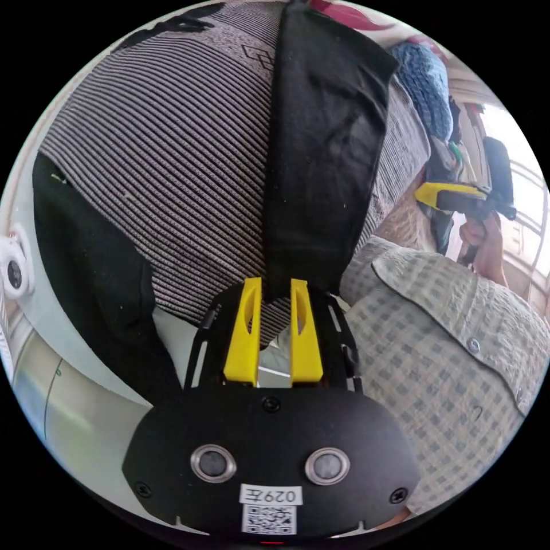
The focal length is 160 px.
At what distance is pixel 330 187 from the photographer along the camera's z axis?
0.161 meters

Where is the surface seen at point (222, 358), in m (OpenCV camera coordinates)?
(-0.026, 0.036, 0.065)

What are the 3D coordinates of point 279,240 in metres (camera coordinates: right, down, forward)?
(0.001, -0.042, 0.169)

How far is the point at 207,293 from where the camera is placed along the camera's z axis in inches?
6.62

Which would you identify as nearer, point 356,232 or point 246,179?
point 246,179

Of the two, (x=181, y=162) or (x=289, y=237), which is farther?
(x=289, y=237)

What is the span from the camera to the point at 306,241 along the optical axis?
18.2 centimetres

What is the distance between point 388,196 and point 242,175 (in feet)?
0.734

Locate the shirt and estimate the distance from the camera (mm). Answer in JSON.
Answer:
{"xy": [166, 172], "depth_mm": 102}

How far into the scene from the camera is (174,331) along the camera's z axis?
17.3 cm

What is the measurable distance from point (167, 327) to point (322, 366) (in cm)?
19.2

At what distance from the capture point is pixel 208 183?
12.2 cm

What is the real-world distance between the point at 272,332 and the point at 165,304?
145 millimetres

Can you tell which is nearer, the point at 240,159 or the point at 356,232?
the point at 240,159

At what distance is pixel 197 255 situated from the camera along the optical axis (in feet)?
0.480

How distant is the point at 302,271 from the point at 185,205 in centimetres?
14.8

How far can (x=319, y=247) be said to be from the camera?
193 mm

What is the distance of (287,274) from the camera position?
191 mm
